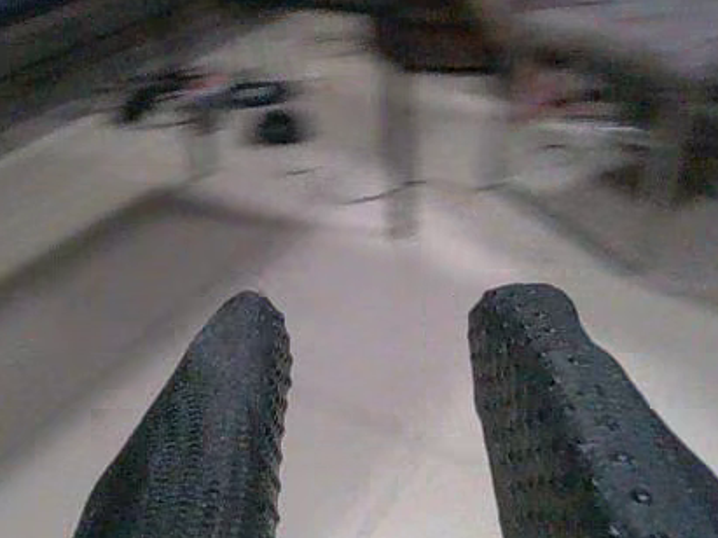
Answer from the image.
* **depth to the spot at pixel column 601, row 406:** 68mm
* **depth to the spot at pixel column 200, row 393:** 70mm
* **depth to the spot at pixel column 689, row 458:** 66mm
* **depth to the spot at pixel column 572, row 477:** 65mm
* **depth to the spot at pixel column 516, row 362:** 84mm
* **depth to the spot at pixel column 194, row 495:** 60mm
